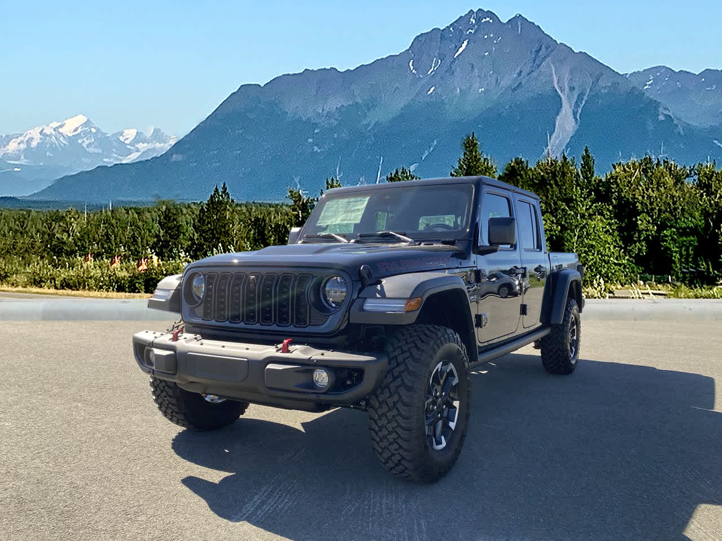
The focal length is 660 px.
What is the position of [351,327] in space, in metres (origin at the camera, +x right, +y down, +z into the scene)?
(-0.06, 0.34, 3.97)

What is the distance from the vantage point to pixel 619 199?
62.8 ft

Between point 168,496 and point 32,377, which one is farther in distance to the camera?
point 32,377

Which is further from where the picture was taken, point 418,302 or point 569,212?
point 569,212

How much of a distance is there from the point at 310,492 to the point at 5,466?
201 cm

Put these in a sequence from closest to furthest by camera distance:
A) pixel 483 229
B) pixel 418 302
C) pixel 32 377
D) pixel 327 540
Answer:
1. pixel 327 540
2. pixel 418 302
3. pixel 483 229
4. pixel 32 377

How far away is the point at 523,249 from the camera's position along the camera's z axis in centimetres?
624

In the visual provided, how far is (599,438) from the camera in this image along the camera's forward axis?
500 centimetres

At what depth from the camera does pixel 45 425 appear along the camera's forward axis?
5199mm

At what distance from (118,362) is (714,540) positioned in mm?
6501

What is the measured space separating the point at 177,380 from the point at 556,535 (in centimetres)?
233

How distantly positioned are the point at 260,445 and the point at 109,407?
179cm

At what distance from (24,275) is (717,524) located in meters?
19.6

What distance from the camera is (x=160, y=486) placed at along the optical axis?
13.0 ft

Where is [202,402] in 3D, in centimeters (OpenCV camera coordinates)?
(-116, 97, 487)

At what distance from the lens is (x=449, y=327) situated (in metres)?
4.71

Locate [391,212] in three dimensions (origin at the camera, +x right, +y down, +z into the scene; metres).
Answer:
(0.25, -0.48, 5.50)

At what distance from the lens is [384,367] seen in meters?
3.75

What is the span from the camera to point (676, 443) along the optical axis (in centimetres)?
489

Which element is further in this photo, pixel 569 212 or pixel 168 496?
pixel 569 212

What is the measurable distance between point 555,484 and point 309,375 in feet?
5.47

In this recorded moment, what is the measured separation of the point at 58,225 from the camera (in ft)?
74.8

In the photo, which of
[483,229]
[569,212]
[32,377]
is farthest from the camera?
[569,212]
